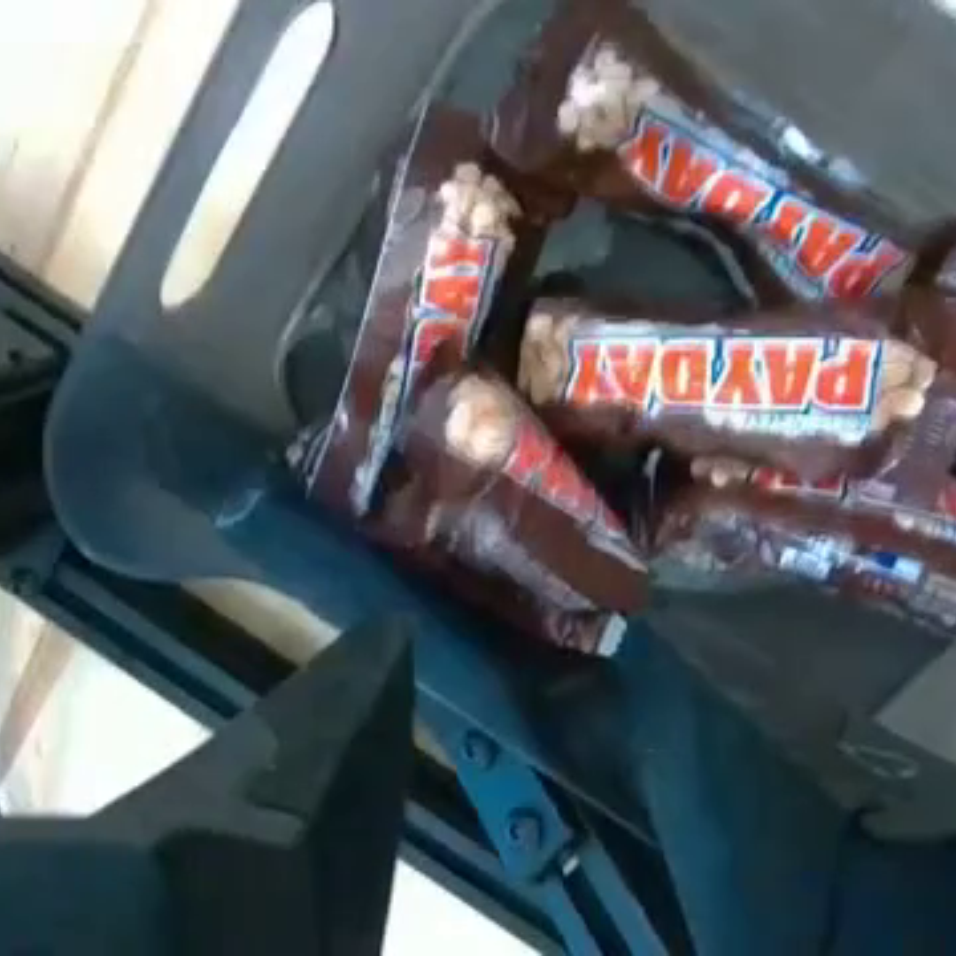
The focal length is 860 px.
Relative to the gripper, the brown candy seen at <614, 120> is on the right.
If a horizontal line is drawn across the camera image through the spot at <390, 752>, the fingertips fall above it.
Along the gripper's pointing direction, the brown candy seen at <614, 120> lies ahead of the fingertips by 6.4 cm.
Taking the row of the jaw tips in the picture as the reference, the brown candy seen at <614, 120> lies above it.
